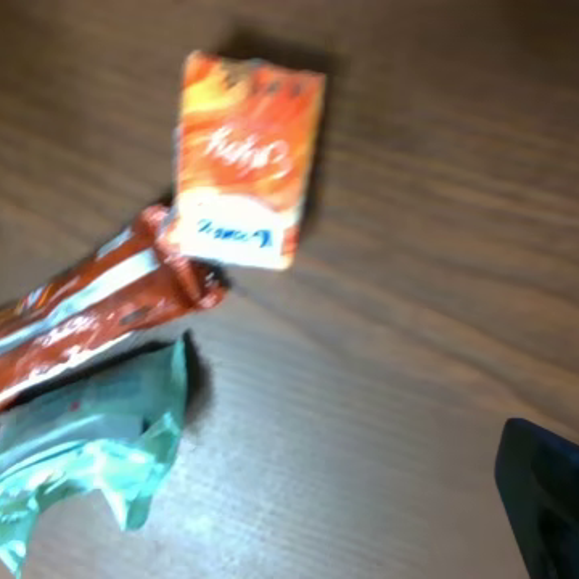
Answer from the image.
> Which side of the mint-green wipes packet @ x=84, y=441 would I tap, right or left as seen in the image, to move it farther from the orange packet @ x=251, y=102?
right
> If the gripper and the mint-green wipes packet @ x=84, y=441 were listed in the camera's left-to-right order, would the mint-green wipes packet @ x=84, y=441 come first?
yes
